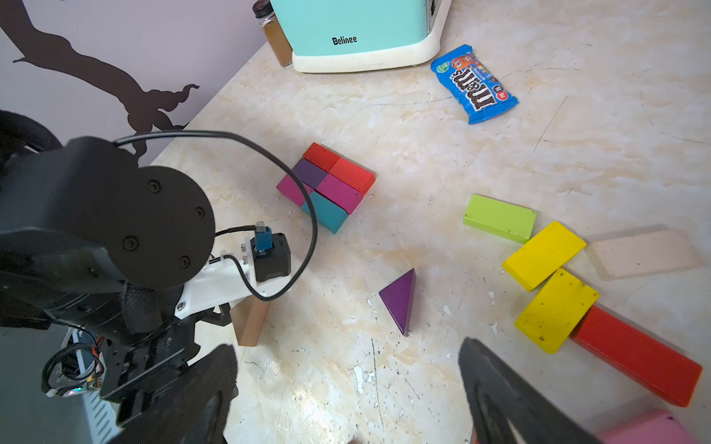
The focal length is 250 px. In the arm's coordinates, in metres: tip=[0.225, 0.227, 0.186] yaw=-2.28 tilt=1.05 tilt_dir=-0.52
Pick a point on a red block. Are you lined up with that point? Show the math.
Red block: pixel (634, 354)
Going straight down, the gripper lands at: (405, 369)
Error right in the image ≈ 0.167 m
Error up in the image ≈ 0.009 m
Image right, in the arm's axes = (cos(yaw), sin(yaw)) = (cos(-2.28), sin(-2.28)) = (-0.651, -0.759)
Image up, in the arm's axes = (-sin(yaw), cos(yaw)) = (0.759, -0.651)
Move = error right × image right + error up × image up = 0.167 × (-0.651, -0.759) + 0.009 × (0.759, -0.651) = (-0.102, -0.133) m
New position = tip + move = (0.225, 0.227) + (-0.102, -0.133) = (0.123, 0.094) m
Length of the move = √((-0.102)² + (-0.133)²) = 0.168 m
Lined up (within 0.02 m)? 0.168 ≥ 0.02, so no
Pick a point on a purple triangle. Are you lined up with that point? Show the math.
Purple triangle: pixel (400, 298)
Going straight down, the gripper lands at: (405, 369)
Error right in the image ≈ 0.006 m (measured in the arm's xy plane; from this camera angle, the point appears left of the landing spot)
Error up in the image ≈ 0.053 m
Image right, in the arm's axes = (cos(yaw), sin(yaw)) = (cos(-2.28), sin(-2.28)) = (-0.651, -0.759)
Image up, in the arm's axes = (-sin(yaw), cos(yaw)) = (0.759, -0.651)
Move = error right × image right + error up × image up = 0.006 × (-0.651, -0.759) + 0.053 × (0.759, -0.651) = (0.036, -0.039) m
New position = tip + move = (0.225, 0.227) + (0.036, -0.039) = (0.261, 0.188) m
Length of the move = √(0.036² + (-0.039)²) = 0.053 m
Lined up (within 0.02 m)? 0.053 ≥ 0.02, so no
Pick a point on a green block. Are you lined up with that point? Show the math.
Green block: pixel (500, 217)
Going straight down, the gripper lands at: (405, 369)
Error right in the image ≈ 0.112 m
Error up in the image ≈ 0.123 m
Image right, in the arm's axes = (cos(yaw), sin(yaw)) = (cos(-2.28), sin(-2.28)) = (-0.651, -0.759)
Image up, in the arm's axes = (-sin(yaw), cos(yaw)) = (0.759, -0.651)
Move = error right × image right + error up × image up = 0.112 × (-0.651, -0.759) + 0.123 × (0.759, -0.651) = (0.020, -0.165) m
New position = tip + move = (0.225, 0.227) + (0.020, -0.165) = (0.245, 0.062) m
Length of the move = √(0.020² + (-0.165)²) = 0.166 m
Lined up (within 0.02 m)? 0.166 ≥ 0.02, so no
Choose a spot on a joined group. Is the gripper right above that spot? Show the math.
Joined group: pixel (326, 184)
Going straight down, the gripper lands at: (405, 369)
Error right in the image ≈ -0.081 m
Error up in the image ≈ 0.206 m
Image right, in the arm's axes = (cos(yaw), sin(yaw)) = (cos(-2.28), sin(-2.28)) = (-0.651, -0.759)
Image up, in the arm's axes = (-sin(yaw), cos(yaw)) = (0.759, -0.651)
Move = error right × image right + error up × image up = -0.081 × (-0.651, -0.759) + 0.206 × (0.759, -0.651) = (0.209, -0.073) m
New position = tip + move = (0.225, 0.227) + (0.209, -0.073) = (0.434, 0.154) m
Length of the move = √(0.209² + (-0.073)²) = 0.221 m
Lined up (within 0.02 m)? 0.221 ≥ 0.02, so no
